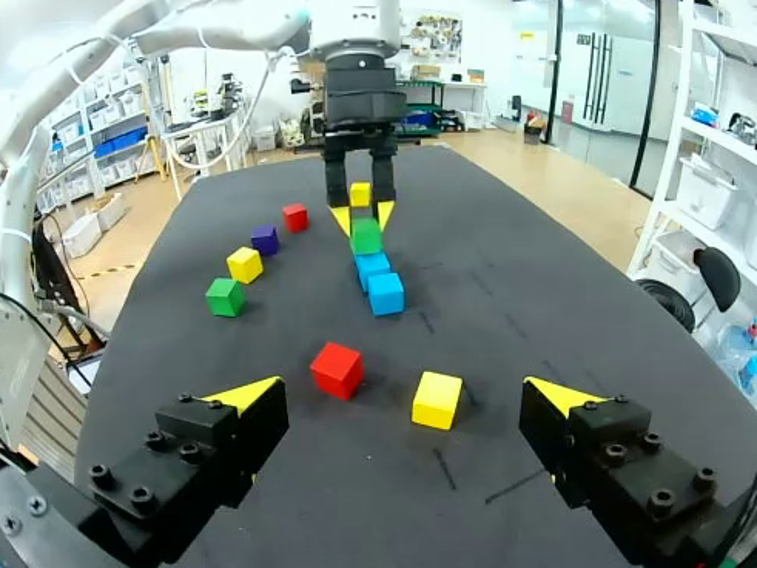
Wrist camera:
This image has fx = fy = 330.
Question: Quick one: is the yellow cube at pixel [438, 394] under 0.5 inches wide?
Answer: nope

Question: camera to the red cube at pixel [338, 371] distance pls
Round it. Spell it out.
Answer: nine inches

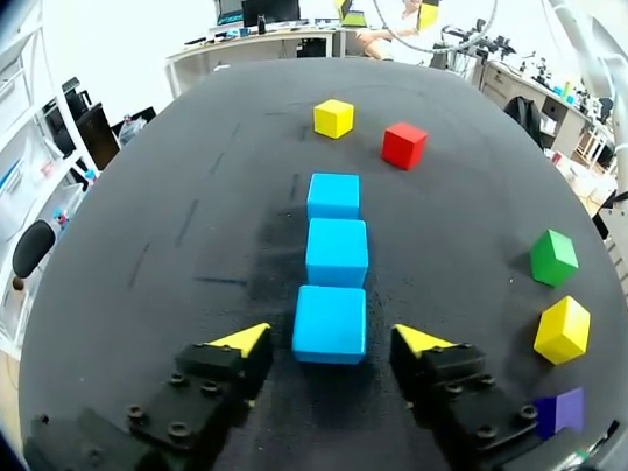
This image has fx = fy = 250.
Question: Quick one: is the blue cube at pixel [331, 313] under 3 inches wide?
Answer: yep

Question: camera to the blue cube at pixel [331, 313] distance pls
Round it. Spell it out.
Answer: four inches

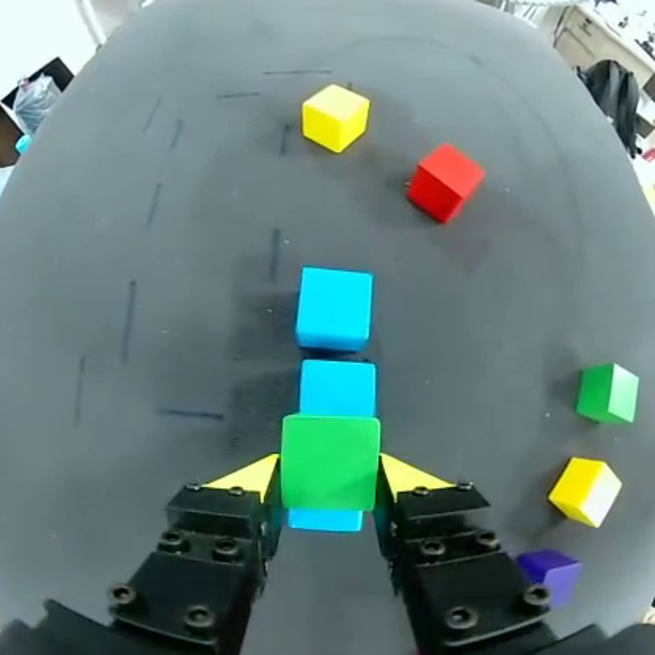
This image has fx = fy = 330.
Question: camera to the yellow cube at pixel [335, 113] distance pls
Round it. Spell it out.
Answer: seven inches

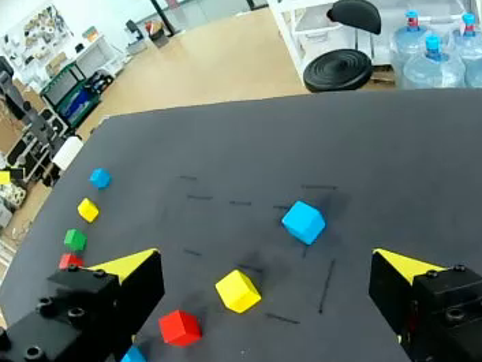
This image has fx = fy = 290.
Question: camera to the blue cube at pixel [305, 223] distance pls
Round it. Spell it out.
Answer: eleven inches

